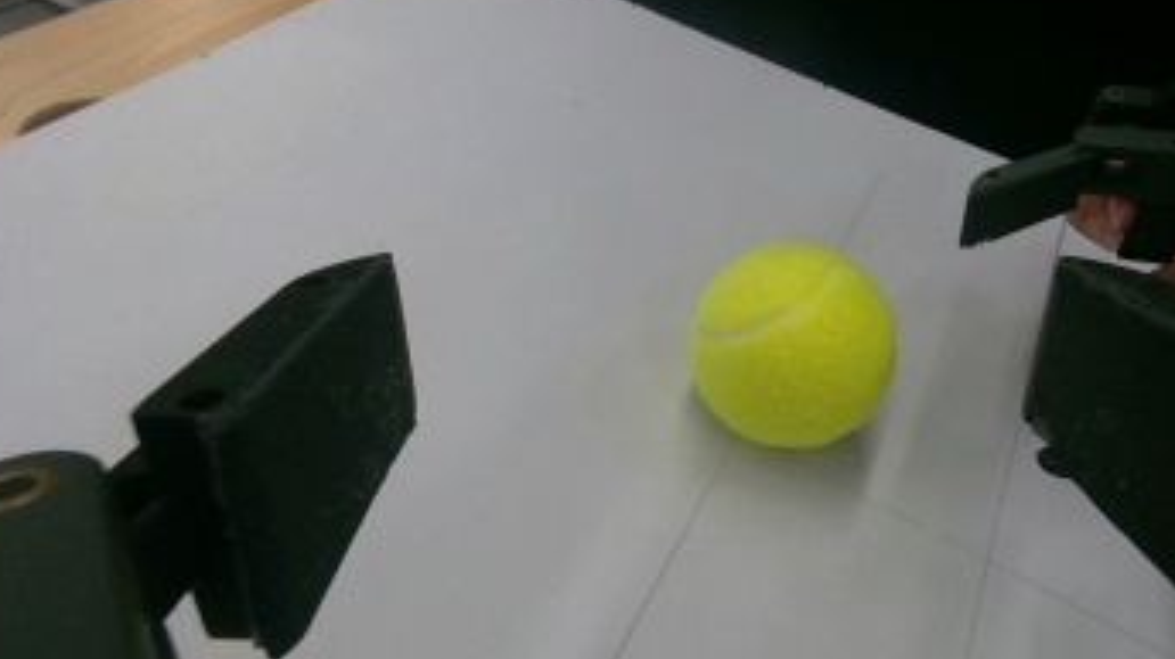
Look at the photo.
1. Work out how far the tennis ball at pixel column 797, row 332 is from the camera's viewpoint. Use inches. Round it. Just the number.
8
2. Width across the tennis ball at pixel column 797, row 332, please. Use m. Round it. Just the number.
0.06
